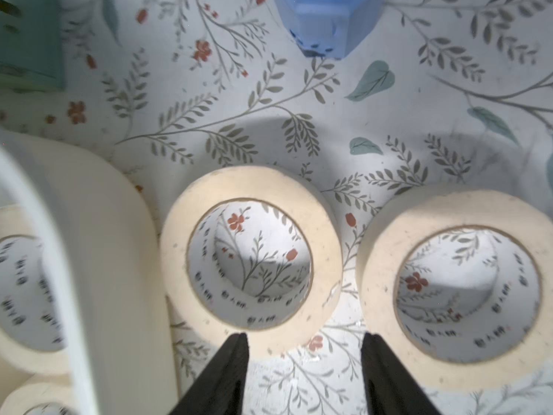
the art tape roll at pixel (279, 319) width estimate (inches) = 5
